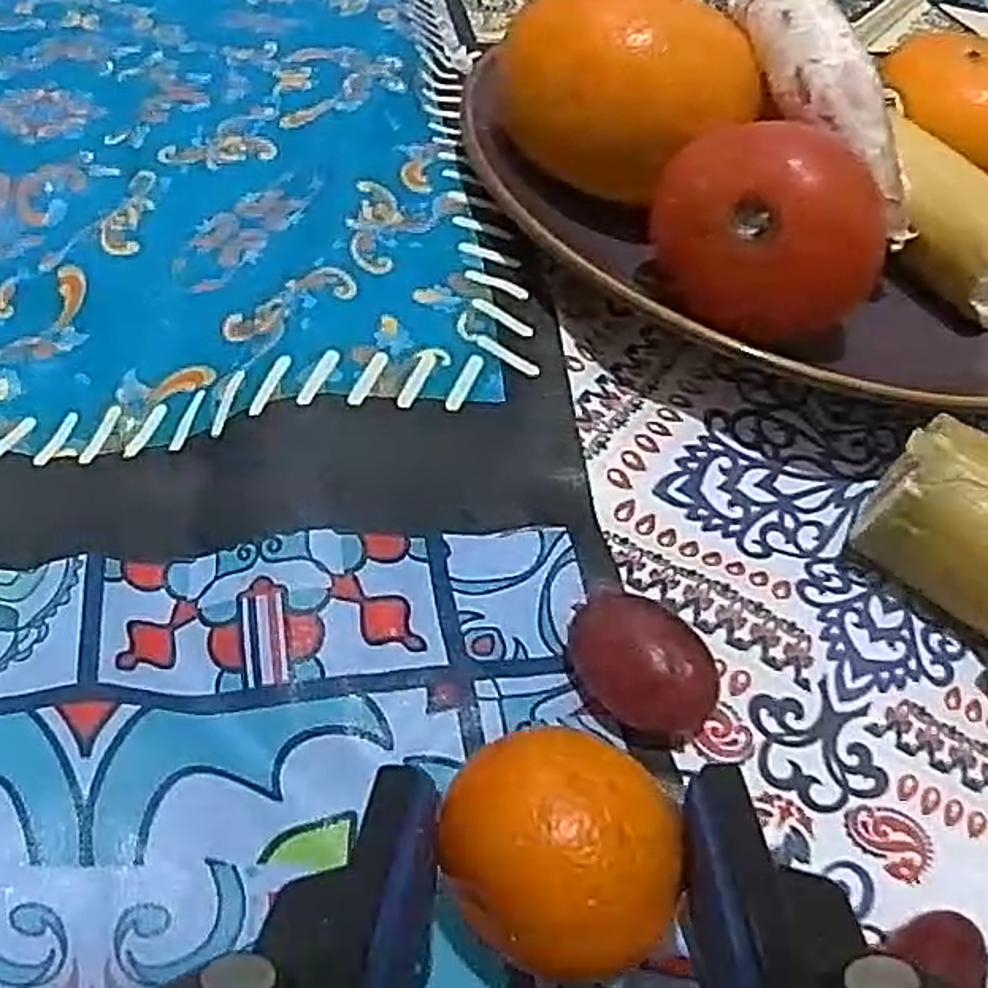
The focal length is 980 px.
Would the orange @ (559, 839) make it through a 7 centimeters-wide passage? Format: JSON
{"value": true}
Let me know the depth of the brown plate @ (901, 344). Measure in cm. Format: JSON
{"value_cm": 22.4}
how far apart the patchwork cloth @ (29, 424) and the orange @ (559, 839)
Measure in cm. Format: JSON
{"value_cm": 14.5}
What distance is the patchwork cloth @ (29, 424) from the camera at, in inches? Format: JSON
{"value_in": 7.1}
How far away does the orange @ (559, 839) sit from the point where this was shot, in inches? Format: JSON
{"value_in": 4.3}
